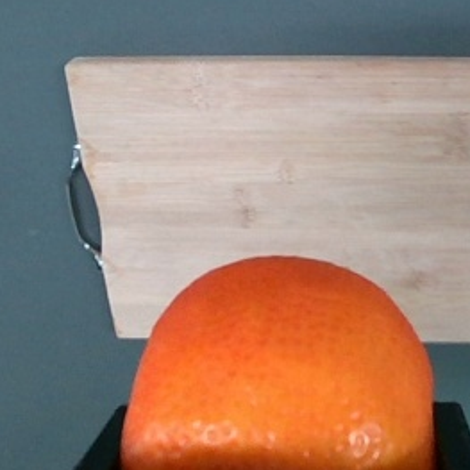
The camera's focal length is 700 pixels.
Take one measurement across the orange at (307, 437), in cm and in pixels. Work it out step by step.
True size ≈ 6.1 cm
Edge pixels: (122, 437), (433, 437)
Size in the image = 433 − 122 = 311 px
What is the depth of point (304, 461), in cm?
12.4
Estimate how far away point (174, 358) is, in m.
0.135
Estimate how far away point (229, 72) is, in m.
0.474
